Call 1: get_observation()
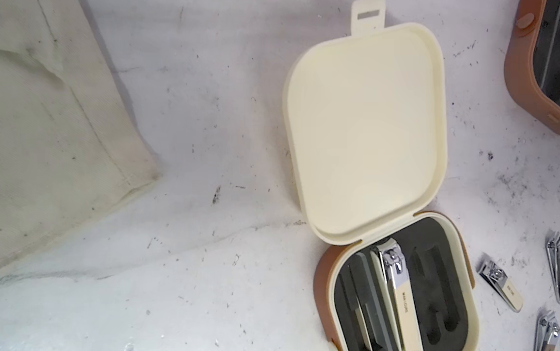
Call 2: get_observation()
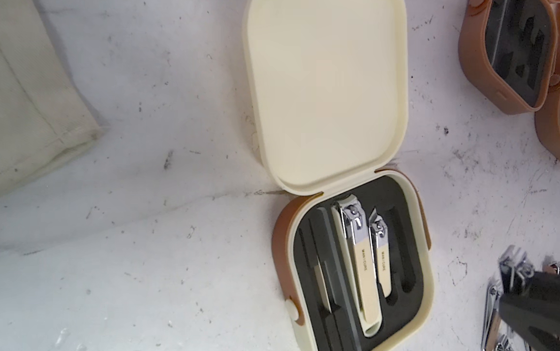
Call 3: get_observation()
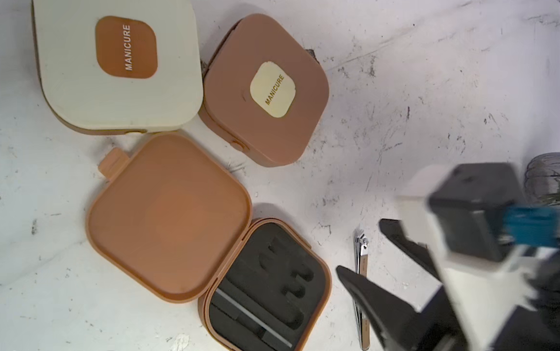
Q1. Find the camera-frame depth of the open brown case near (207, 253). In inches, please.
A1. 10.6

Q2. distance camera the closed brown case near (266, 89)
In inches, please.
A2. 11.5

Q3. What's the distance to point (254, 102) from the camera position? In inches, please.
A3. 11.2

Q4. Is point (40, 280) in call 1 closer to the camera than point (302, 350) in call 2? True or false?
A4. true

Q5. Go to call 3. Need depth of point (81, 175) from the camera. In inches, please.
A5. 9.5

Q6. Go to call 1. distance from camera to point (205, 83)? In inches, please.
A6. 7.5

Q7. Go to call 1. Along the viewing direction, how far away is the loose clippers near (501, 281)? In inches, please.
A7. 9.8

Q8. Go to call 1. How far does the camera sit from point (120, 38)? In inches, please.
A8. 6.9

